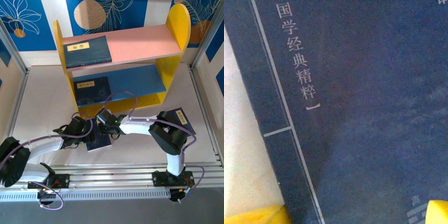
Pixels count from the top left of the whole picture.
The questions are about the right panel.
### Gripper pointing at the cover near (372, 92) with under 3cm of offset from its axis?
no

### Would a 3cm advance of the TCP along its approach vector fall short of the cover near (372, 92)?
no

